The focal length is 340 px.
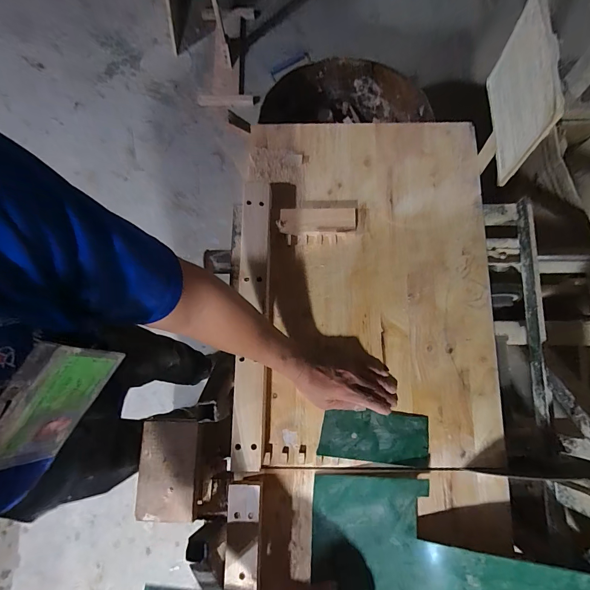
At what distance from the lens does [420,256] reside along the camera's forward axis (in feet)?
2.068

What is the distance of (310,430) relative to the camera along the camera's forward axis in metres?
0.572

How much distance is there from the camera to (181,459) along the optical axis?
541mm

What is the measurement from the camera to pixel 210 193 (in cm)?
166.8

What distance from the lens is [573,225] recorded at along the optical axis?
0.851m

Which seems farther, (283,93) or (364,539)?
(283,93)

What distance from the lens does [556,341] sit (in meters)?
0.717

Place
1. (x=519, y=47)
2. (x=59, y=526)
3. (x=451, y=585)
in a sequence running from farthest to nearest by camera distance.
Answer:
(x=59, y=526) > (x=519, y=47) > (x=451, y=585)

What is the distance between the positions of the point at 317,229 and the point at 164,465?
48.9 cm

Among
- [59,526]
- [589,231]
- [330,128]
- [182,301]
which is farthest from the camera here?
[59,526]

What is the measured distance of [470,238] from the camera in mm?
634

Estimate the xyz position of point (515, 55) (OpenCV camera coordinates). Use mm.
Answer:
(340, -365, 542)

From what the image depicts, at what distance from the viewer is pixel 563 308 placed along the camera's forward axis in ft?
2.429

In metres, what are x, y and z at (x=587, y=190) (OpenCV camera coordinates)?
(0.942, -0.331, 1.082)

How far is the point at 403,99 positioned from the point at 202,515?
1.297 metres

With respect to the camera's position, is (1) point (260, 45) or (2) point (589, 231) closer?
(2) point (589, 231)

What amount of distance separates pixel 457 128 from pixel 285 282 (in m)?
0.463

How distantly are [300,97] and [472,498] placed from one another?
130.1 cm

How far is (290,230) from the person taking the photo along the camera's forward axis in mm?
660

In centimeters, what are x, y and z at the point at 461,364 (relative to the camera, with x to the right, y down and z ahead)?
(29.6, 12.5, 58.1)

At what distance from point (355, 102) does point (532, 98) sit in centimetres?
88.6

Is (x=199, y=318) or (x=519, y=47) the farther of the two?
(x=519, y=47)

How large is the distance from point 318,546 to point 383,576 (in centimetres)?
11.4
